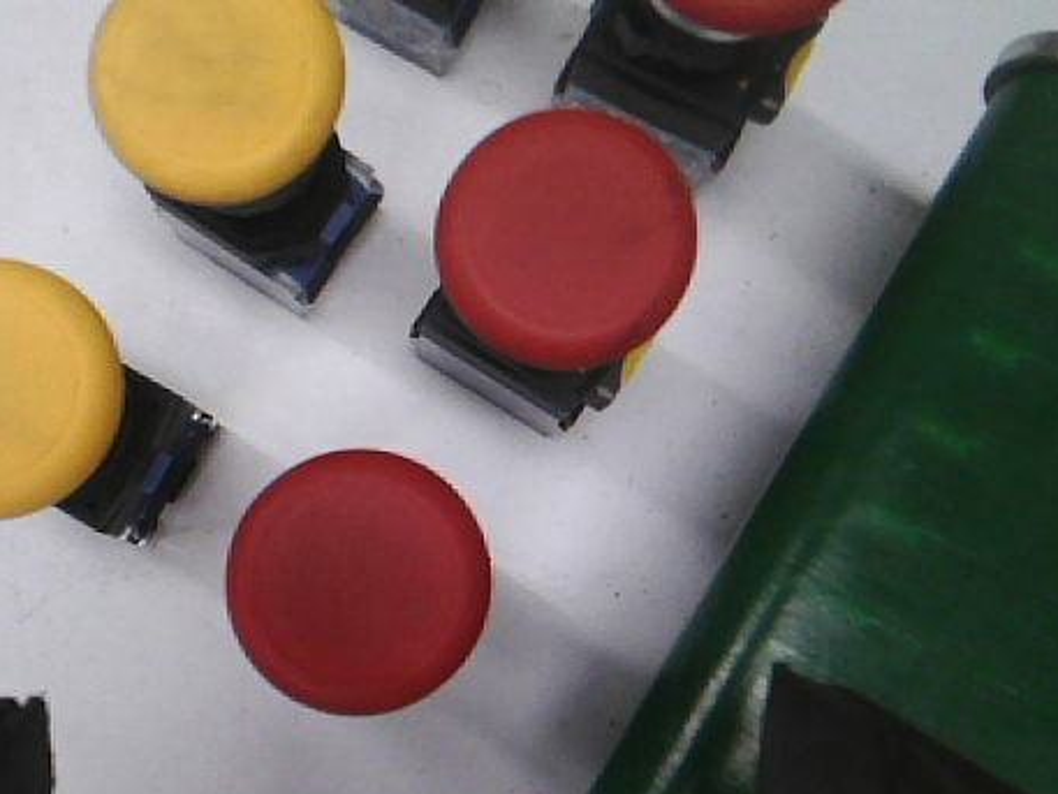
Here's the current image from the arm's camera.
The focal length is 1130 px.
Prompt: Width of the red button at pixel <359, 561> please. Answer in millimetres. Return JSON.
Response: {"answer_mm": 37}

